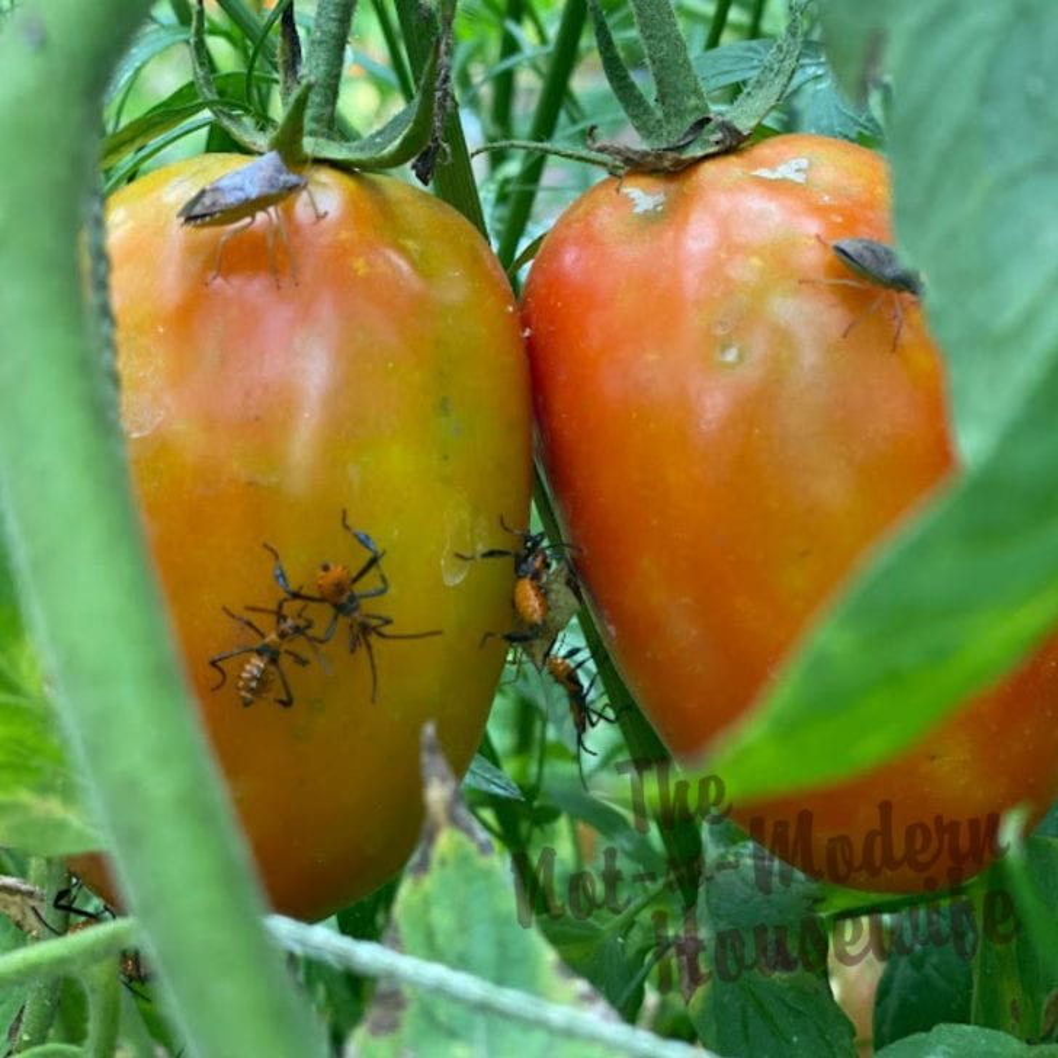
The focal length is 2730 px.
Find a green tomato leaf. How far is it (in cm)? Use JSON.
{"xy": [922, 977], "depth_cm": 38.0}
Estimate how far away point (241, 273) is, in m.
0.29
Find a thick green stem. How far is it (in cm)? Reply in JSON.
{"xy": [630, 723], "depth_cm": 35.5}
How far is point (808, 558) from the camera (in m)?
0.29
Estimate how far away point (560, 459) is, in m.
0.31
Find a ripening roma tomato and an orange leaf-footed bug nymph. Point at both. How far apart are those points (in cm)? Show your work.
Ripening roma tomato: pixel (282, 470), depth ≈ 28.7 cm
Orange leaf-footed bug nymph: pixel (349, 599), depth ≈ 28.8 cm
Difference across the image ≈ 1.5 cm
Depth difference = 28.8 − 28.7 = 0.1 cm
Total distance = √(difference across the image² + depth difference²) = √(1.5² + 0.1²) = 1.5 cm
